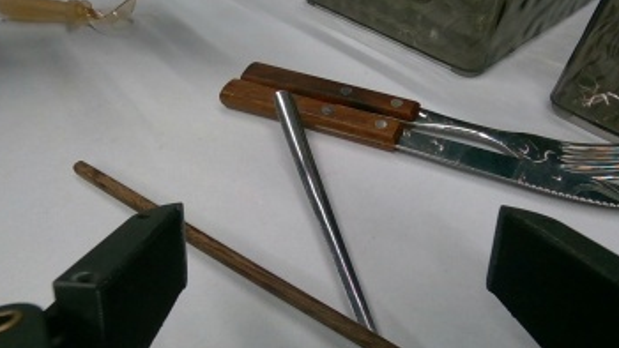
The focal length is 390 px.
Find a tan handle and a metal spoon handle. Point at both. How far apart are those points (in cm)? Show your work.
Tan handle: pixel (338, 92), depth ~ 19.5 cm
Metal spoon handle: pixel (289, 119), depth ~ 18.8 cm
Gap across the image ~ 2.9 cm
Depth gap = 19.5 - 18.8 = 0.7 cm
Distance = sqrt(gap across the image**2 + depth gap**2) = sqrt(2.9**2 + 0.7**2) = 3.0 cm
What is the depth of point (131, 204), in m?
0.171
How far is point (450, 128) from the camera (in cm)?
17.9
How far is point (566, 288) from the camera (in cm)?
6.7
